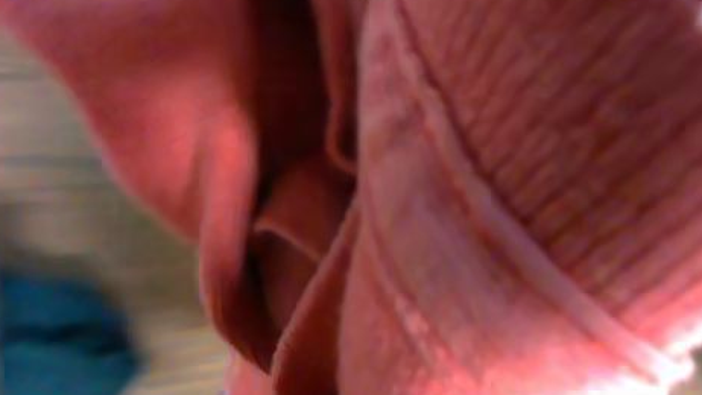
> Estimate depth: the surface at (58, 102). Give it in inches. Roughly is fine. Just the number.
14
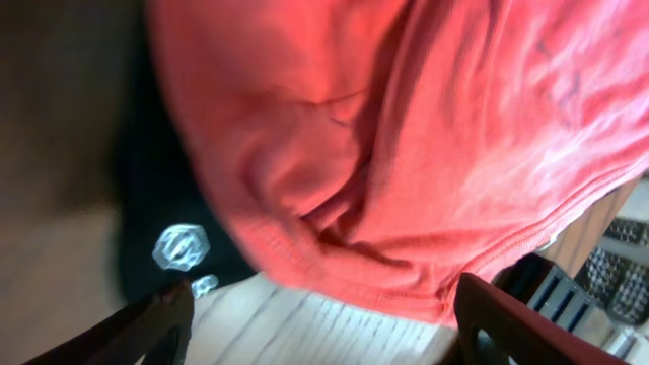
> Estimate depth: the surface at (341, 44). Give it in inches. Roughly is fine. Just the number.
5
